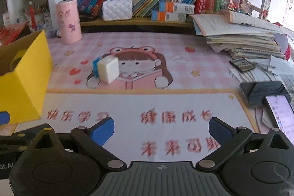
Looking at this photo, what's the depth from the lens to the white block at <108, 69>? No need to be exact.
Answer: The estimated depth of the white block at <108, 69> from the camera is 32 centimetres.
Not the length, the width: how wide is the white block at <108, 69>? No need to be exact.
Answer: A grasp on the white block at <108, 69> requires a jaw opening of about 5 centimetres.
